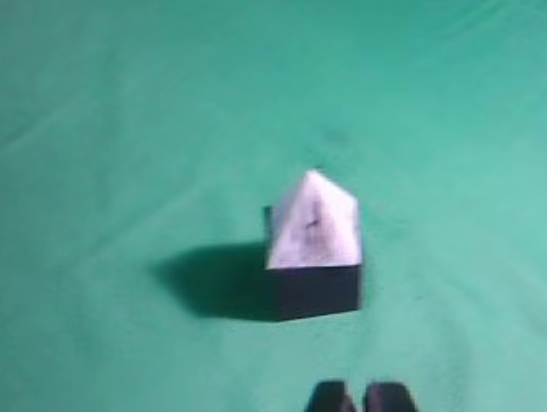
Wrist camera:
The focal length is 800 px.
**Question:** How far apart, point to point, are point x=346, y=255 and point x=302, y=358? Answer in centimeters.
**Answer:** about 8.3 cm

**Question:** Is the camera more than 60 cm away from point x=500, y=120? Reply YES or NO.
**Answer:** YES

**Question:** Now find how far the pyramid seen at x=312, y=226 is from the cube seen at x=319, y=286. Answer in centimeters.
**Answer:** about 4.4 cm

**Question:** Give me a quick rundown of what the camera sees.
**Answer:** A whitish pyramid shape sits on top of a black block, on a plain green surface. A shadow falls to the left of the block. The dark tips of the gripper show at the bottom edge.

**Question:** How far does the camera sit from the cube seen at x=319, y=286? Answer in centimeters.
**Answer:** about 54.4 cm

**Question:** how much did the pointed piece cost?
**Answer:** Can't tell from a photo

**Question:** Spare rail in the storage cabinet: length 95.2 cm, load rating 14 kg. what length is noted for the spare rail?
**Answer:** The spare rail is noted as 95.2 cm long.

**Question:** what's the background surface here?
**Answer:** Plain green, cloth-like surface

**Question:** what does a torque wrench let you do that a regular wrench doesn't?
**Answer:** It lets you tighten a fastener to a specific torque.

